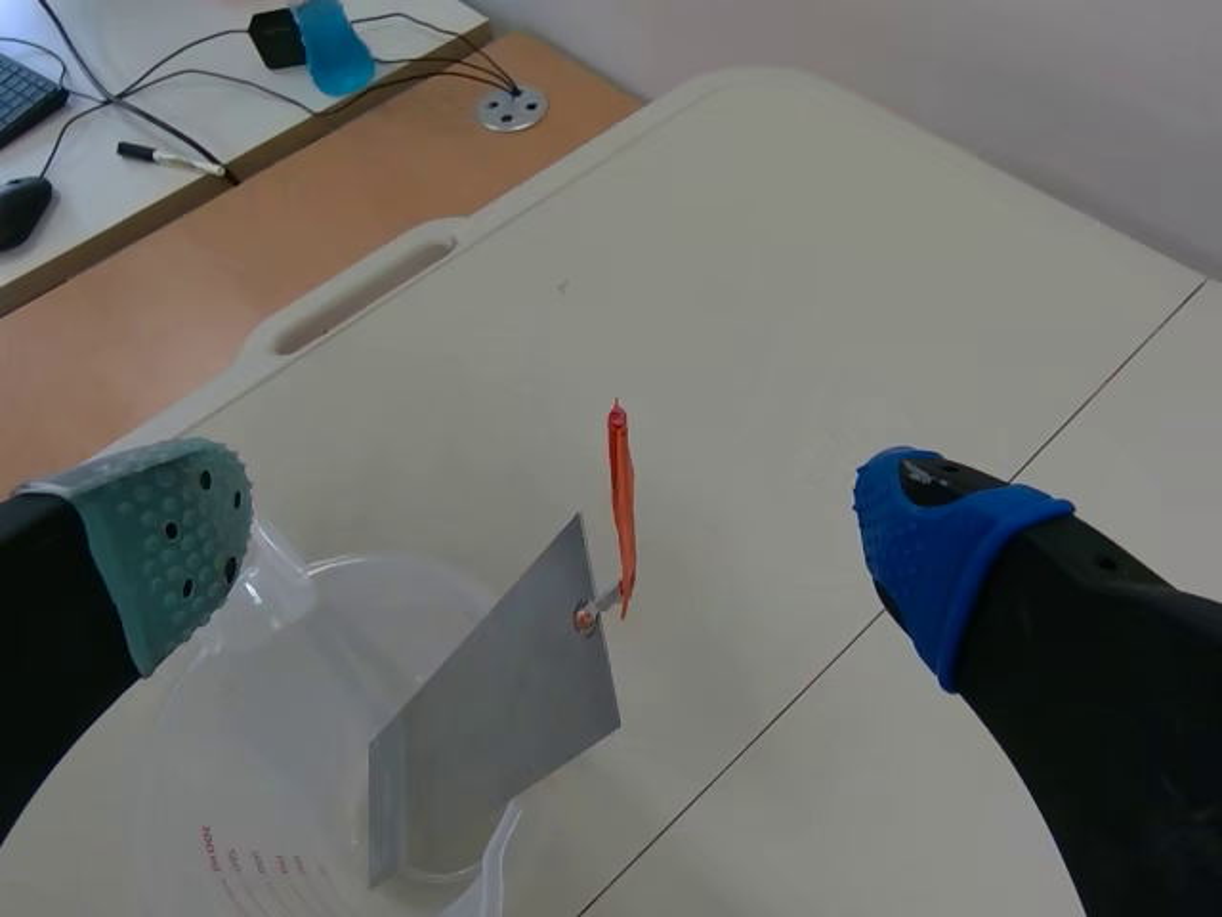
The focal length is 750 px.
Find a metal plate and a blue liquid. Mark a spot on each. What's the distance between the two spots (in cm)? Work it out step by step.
Metal plate: at (503, 113), depth ≈ 78.1 cm
Blue liquid: at (337, 56), depth ≈ 79.0 cm
Gap across the image ≈ 19.2 cm
Depth gap = 79.0 − 78.1 = 0.9 cm
Distance = √(gap across the image² + depth gap²) = √(19.2² + 0.9²) = 19.2 cm
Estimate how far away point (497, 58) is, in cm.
83.1
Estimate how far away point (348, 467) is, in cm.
31.1
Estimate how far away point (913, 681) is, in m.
0.250
